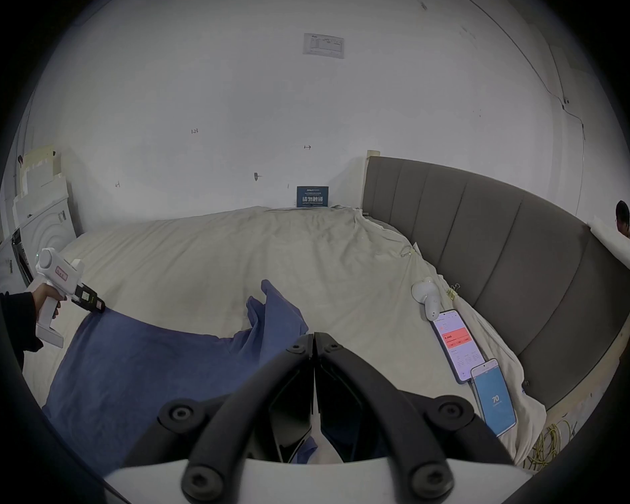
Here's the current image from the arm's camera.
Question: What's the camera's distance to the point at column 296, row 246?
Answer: roughly 58.2 cm

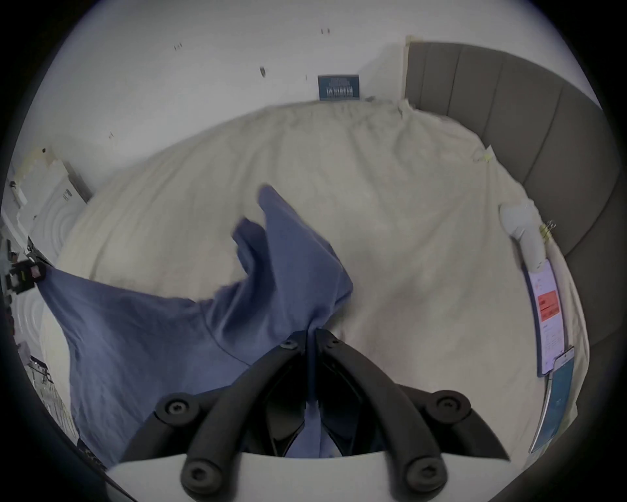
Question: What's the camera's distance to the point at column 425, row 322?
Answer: roughly 14.2 cm

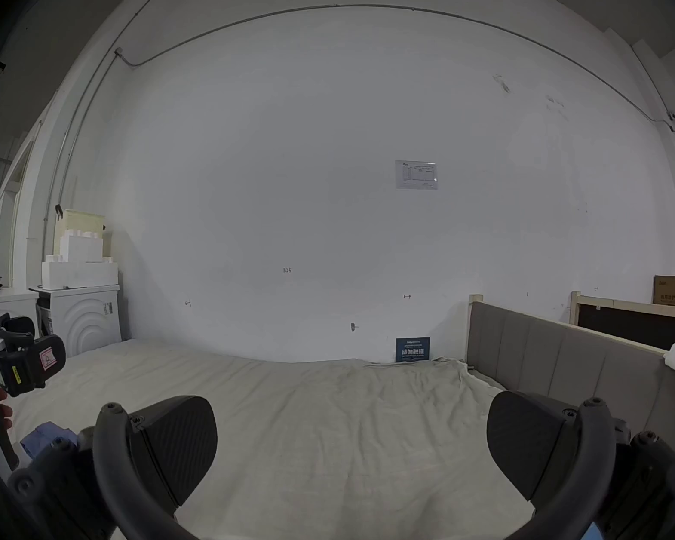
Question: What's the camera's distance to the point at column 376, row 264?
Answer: roughly 118.6 cm

